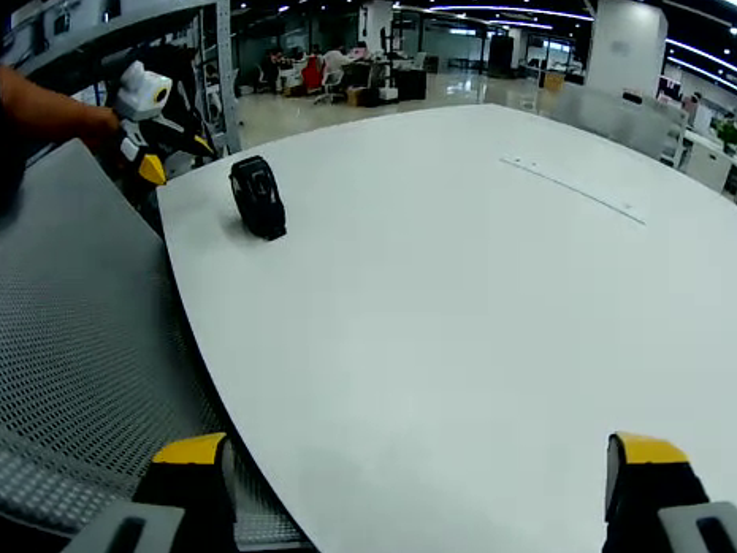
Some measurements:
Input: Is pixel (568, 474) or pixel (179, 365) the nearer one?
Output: Pixel (568, 474).
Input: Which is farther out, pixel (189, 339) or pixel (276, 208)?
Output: Pixel (276, 208).
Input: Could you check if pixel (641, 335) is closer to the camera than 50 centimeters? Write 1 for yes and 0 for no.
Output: 1
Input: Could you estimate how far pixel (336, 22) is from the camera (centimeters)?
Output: Approx. 524.1 centimeters.
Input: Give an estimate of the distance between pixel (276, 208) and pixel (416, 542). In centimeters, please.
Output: Approx. 35.9 centimeters.
